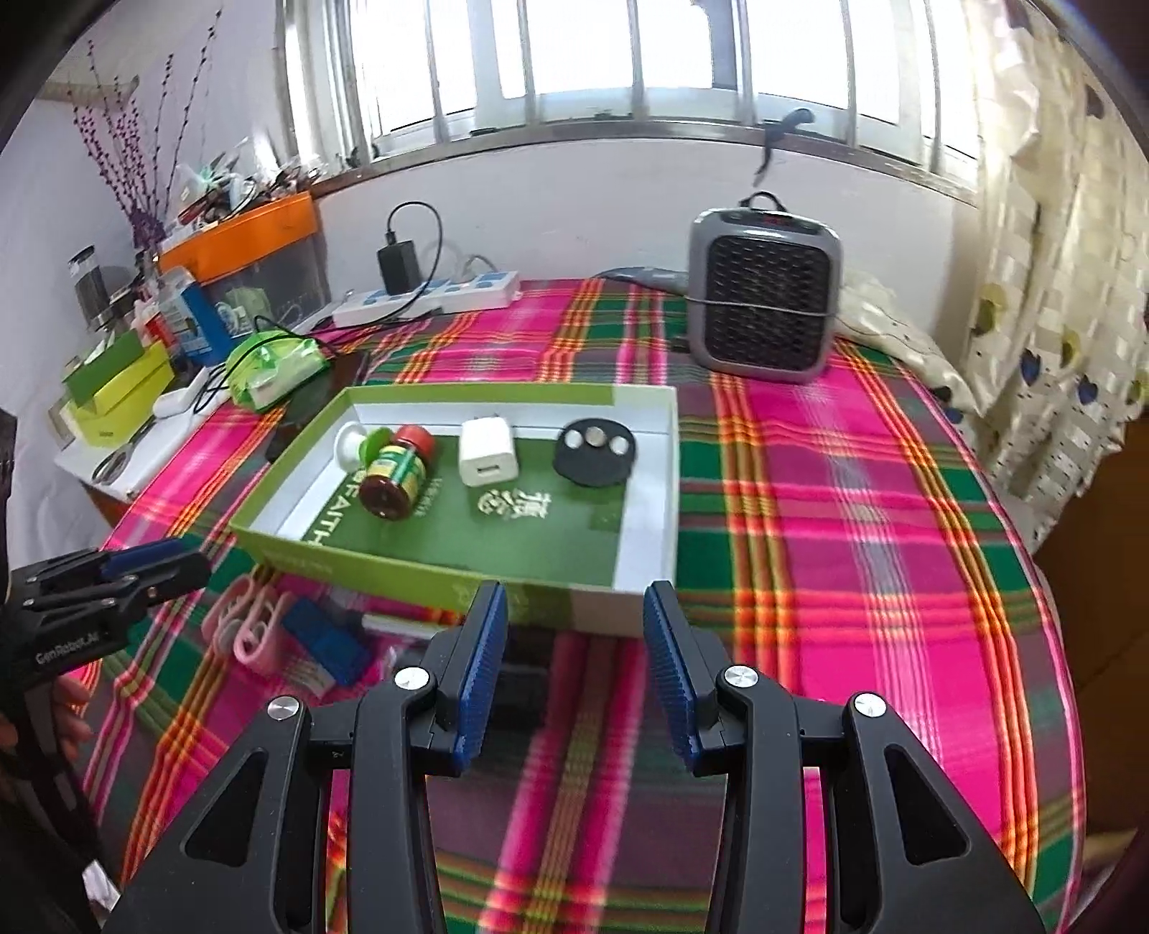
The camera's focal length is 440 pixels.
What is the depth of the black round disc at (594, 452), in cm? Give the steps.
Actual size ≈ 4.6 cm
Opposite edges: (554, 448), (635, 457)
Size in the image = √((635 - 554)² + (457 - 448)²) = 81 px
Depth = focal length × actual size / size in the image = 440 × 4.6 / 81 = 25.0 cm
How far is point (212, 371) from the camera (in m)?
0.49
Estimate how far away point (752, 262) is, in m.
0.27
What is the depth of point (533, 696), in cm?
14.7
